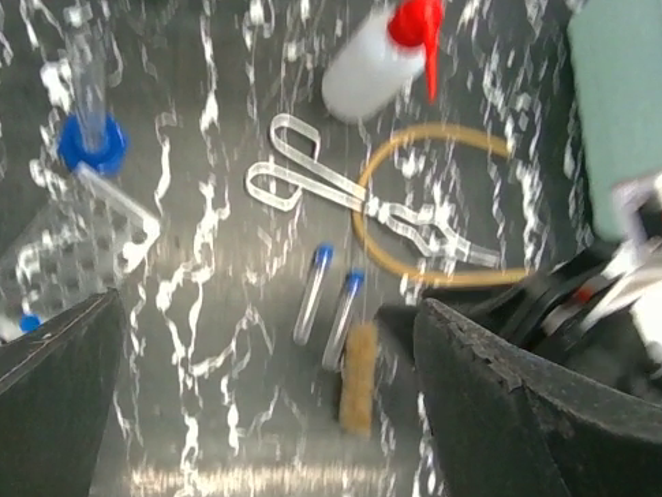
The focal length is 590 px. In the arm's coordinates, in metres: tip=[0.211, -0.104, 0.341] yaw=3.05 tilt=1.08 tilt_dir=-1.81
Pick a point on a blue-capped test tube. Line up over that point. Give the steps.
Blue-capped test tube: at (321, 258)
Spot straight below the gripper: (157, 334)
Gap right in the image ≈ 0.137 m
Gap up in the image ≈ 0.066 m
Image right, in the arm's axes = (cos(yaw), sin(yaw)) = (cos(3.05), sin(3.05)) = (-0.996, 0.091)
Image up, in the arm's axes = (-sin(yaw), cos(yaw)) = (-0.091, -0.996)
Move = gap right · image right + gap up · image up = 0.137 · (-0.996, 0.091) + 0.066 · (-0.091, -0.996) = (-0.142, -0.053) m
Target = tip + move = (0.211, -0.104) + (-0.142, -0.053) = (0.069, -0.157) m
Distance to move = √((-0.142)² + (-0.053)²) = 0.152 m
Already lined up (within 0.02 m)? 0.152 ≥ 0.02, so no
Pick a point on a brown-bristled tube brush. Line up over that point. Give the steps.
Brown-bristled tube brush: at (358, 372)
Spot straight below the gripper: (157, 334)
Gap right in the image ≈ 0.161 m
Gap up in the image ≈ -0.029 m
Image right, in the arm's axes = (cos(yaw), sin(yaw)) = (cos(3.05), sin(3.05)) = (-0.996, 0.091)
Image up, in the arm's axes = (-sin(yaw), cos(yaw)) = (-0.091, -0.996)
Move = gap right · image right + gap up · image up = 0.161 · (-0.996, 0.091) + (-0.029) · (-0.091, -0.996) = (-0.158, 0.044) m
Target = tip + move = (0.211, -0.104) + (-0.158, 0.044) = (0.053, -0.060) m
Distance to move = √((-0.158)² + 0.044²) = 0.164 m
Already lined up (within 0.02 m)? 0.164 ≥ 0.02, so no
